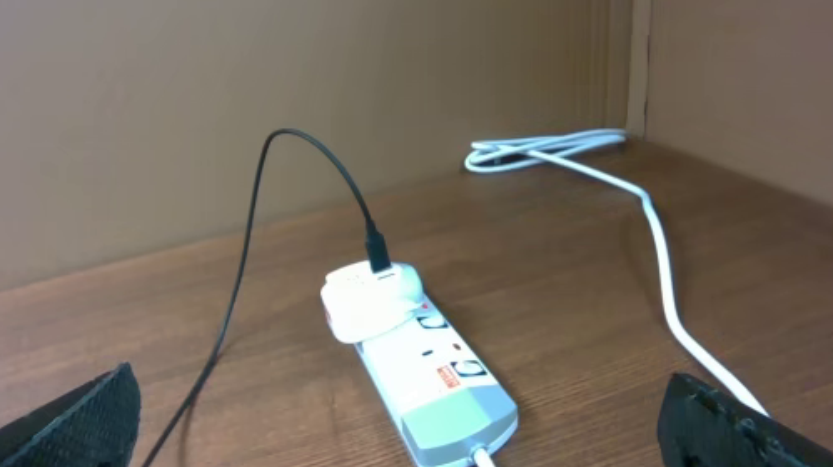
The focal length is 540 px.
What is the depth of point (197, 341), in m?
0.44
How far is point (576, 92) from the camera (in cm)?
70.0
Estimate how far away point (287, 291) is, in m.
0.49
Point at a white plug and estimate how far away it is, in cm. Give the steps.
Location: (373, 301)
Endpoints: (327, 312), (420, 281)
Size in the image = √((420 − 327)² + (312 − 281)²) = 98 px
Physical size ≈ 6.8 cm
Depth = focal length × physical size / size in the image = 540 × 6.8 / 98 = 37.5 cm
